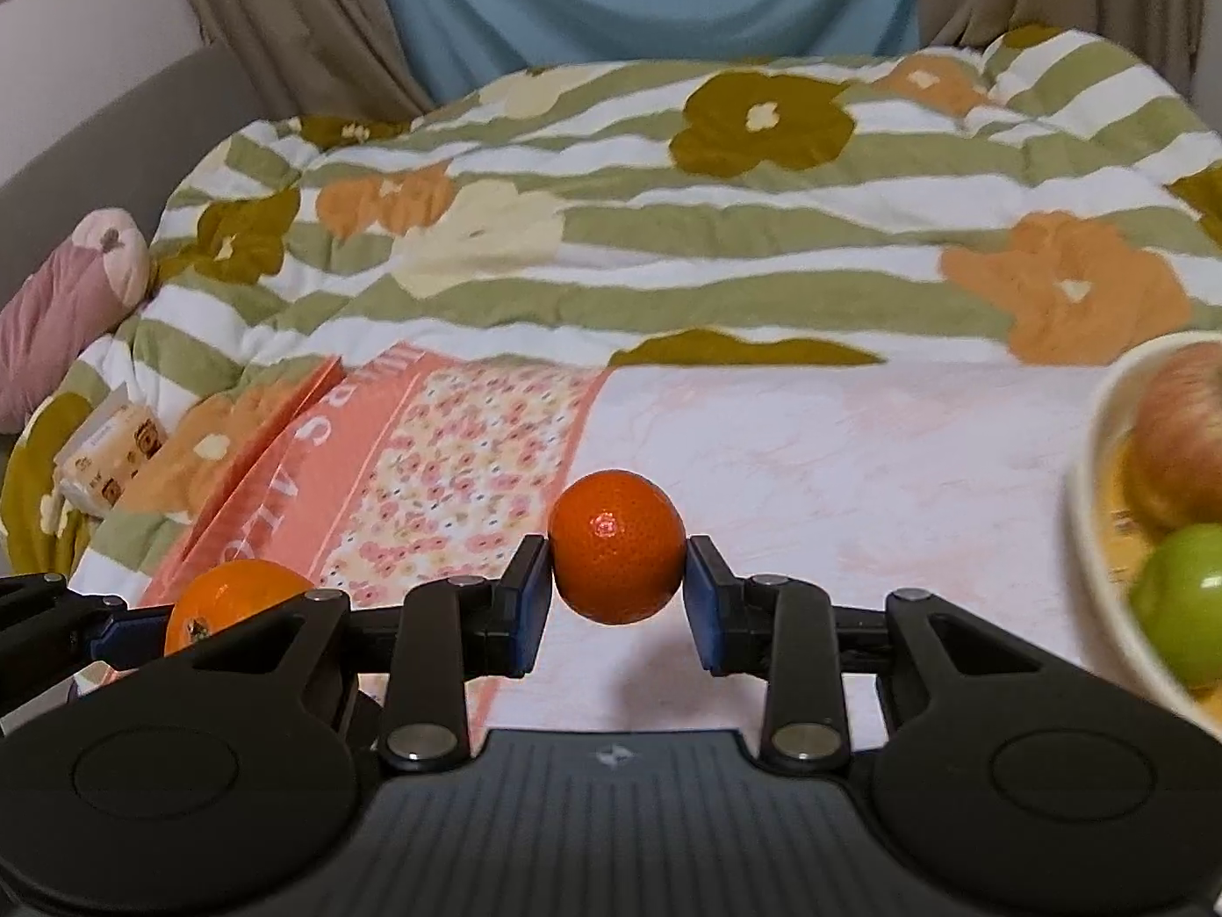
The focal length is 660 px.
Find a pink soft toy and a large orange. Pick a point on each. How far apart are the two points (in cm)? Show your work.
Pink soft toy: pixel (92, 282), depth ≈ 72.5 cm
Large orange: pixel (614, 528), depth ≈ 13.2 cm
Offset in the image plane ≈ 78.4 cm
Depth offset = 72.5 − 13.2 = 59.3 cm
Total distance = √(offset in the image plane² + depth offset²) = √(78.4² + 59.3²) = 98.3 cm
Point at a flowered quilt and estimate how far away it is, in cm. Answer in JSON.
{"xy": [1029, 198], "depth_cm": 60.9}
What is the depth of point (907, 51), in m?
1.175
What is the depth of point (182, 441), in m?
0.681
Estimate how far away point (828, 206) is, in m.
0.694
